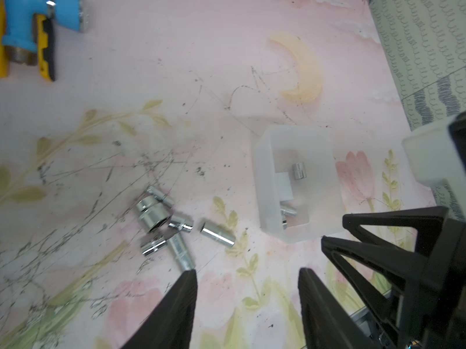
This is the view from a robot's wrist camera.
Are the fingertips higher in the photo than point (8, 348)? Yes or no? Yes
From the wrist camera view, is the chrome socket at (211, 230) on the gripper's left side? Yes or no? Yes
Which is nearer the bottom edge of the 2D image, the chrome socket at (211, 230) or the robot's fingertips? The robot's fingertips
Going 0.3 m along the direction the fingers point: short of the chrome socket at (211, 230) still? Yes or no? No
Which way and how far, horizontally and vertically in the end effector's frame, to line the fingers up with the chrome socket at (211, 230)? Left: 0.047 m, down: 0.097 m
